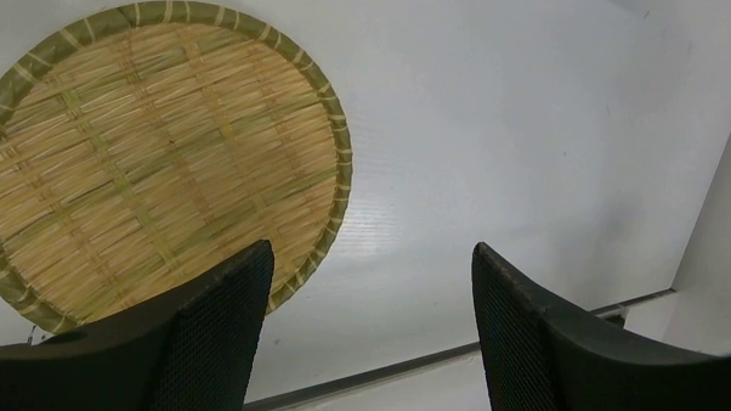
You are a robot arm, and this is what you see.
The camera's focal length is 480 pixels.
**Question:** How much further along its pointing direction must the tool tip go to reach the level of the woven plate at (158, 153)?
**Answer:** 7.7 cm

**Question:** Is the woven plate at (158, 153) found on the right side of the jaws from the camera's view? Return a boolean.
**Answer:** false

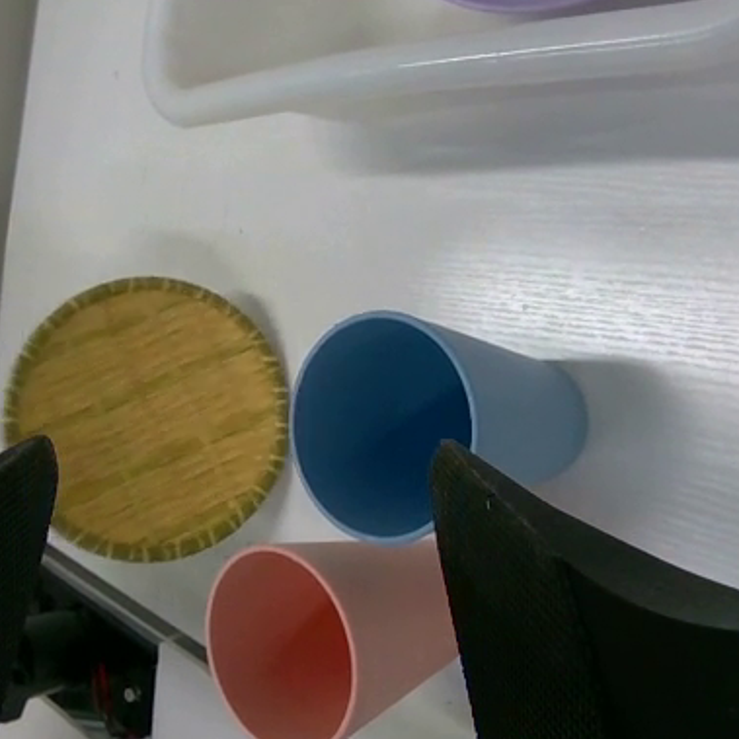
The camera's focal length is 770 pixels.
**Question:** How much further along its pointing direction must the tool tip go to reach the level of the red cup at (332, 654)?
**Answer:** 4.8 cm

**Question:** Is the red cup at (332, 654) found on the right side of the jaws from the camera's view? Return a boolean.
**Answer:** true

